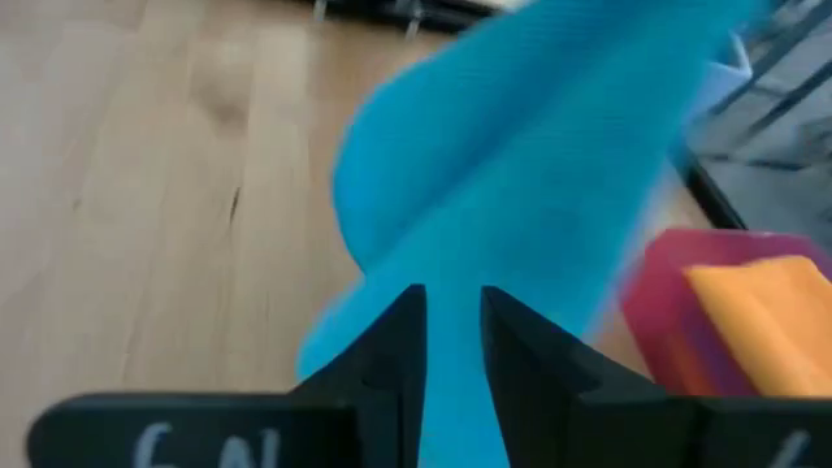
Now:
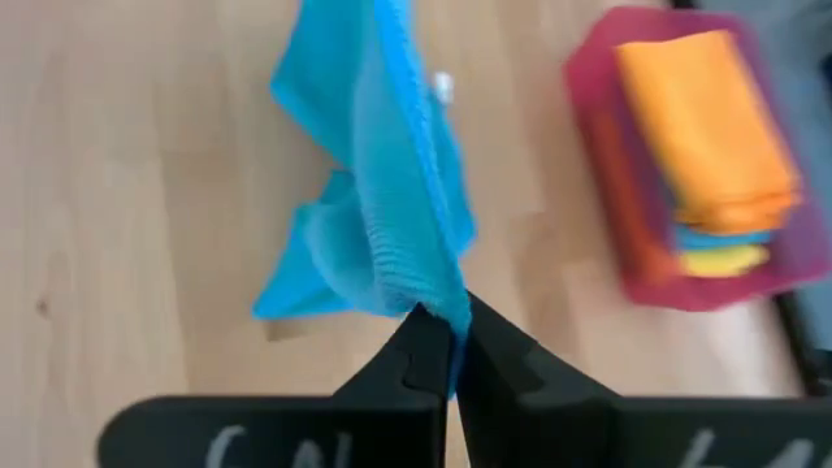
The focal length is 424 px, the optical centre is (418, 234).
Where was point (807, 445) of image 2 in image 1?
on the gripper
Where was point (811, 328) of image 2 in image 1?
out of view
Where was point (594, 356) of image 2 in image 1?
out of view
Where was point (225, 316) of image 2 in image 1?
out of view
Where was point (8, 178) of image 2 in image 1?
out of view
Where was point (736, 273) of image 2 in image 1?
out of view
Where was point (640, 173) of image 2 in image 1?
hidden
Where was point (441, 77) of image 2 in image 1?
hidden
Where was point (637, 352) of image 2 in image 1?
out of view
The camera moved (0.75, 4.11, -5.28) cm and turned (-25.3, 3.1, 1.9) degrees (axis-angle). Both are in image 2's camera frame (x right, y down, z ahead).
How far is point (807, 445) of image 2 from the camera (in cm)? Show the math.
Same point in image 1: it moves with the camera, so can't triangulate
Estimated depth: about 3.6 cm
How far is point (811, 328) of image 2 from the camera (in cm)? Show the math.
Same point in image 1: out of view, so can't triangulate
Estimated depth: about 42.0 cm
